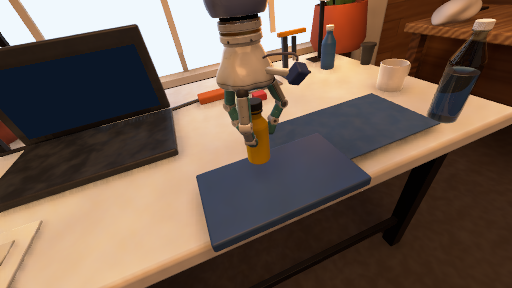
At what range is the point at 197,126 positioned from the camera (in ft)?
2.374

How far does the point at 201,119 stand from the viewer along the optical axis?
0.760 metres

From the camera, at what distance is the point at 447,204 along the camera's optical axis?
3.818 feet

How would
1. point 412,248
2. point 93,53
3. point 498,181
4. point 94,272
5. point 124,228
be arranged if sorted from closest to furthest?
1. point 94,272
2. point 124,228
3. point 93,53
4. point 412,248
5. point 498,181

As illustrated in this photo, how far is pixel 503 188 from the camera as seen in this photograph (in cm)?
119.8

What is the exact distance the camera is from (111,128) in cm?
73.7

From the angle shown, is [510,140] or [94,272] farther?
[510,140]

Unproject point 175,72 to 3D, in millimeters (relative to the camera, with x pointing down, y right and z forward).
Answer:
(-438, -493, 1296)

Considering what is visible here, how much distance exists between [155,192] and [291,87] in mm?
648

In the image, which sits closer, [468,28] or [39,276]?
[39,276]

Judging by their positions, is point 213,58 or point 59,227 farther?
point 213,58

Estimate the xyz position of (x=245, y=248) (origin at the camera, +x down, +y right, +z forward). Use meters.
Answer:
(0.548, -0.055, 1.109)

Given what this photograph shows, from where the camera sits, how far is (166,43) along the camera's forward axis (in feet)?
3.933

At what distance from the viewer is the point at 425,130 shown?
558mm

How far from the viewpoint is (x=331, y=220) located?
1174mm

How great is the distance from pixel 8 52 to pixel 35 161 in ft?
1.003

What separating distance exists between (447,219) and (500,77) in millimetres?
1347

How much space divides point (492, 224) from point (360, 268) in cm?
72.1

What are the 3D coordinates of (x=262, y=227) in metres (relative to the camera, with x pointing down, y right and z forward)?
(0.141, 0.011, 0.357)

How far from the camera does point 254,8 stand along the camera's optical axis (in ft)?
0.816

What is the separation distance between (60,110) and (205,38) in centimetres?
84.3

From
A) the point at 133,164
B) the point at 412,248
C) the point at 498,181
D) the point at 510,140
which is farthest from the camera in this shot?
the point at 510,140

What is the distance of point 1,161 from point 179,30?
3.101 ft
